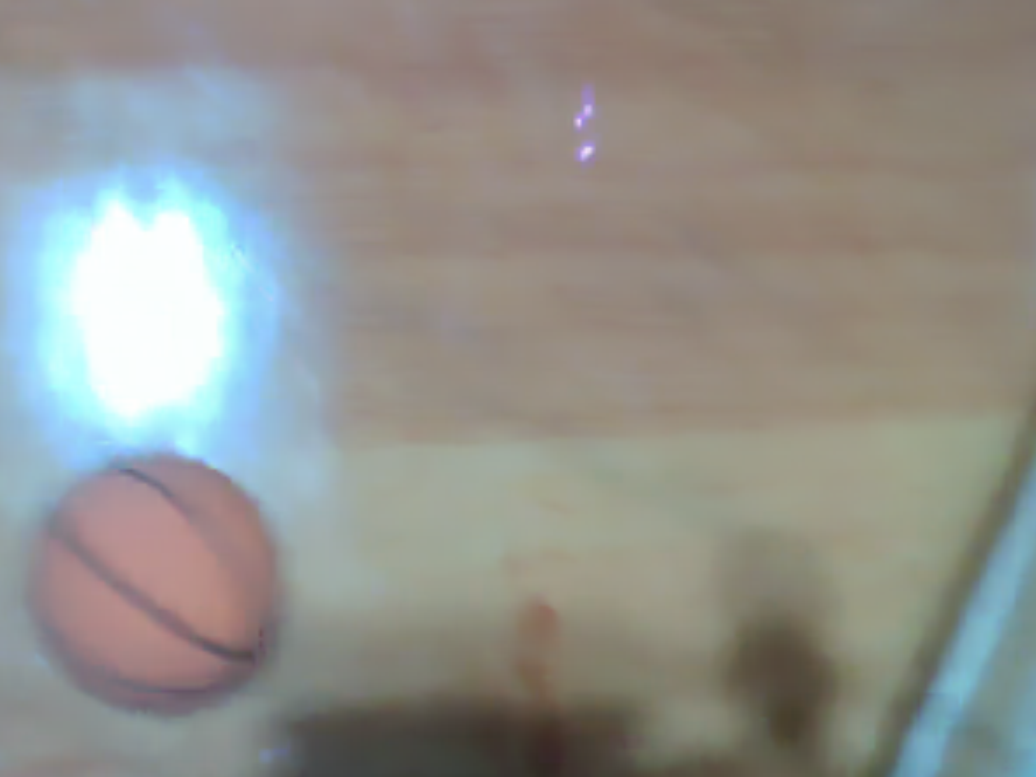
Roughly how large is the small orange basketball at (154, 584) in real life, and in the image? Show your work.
Real size ≈ 6.6 cm
Edges: (154, 456), (154, 712)
Apparent size = 712 − 456 = 256 px
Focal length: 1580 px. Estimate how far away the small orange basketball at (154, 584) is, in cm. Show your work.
Distance from the camera = focal length × real size / apparent size = 1580 × 6.6 / 256 = 40.7 cm
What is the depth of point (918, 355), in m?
0.422
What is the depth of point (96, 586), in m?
0.406
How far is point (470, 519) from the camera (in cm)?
41.3
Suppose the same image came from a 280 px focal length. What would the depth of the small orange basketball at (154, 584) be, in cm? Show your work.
Distance from the camera = focal length × real size / apparent size = 280 × 6.6 / 256 = 7.2 cm
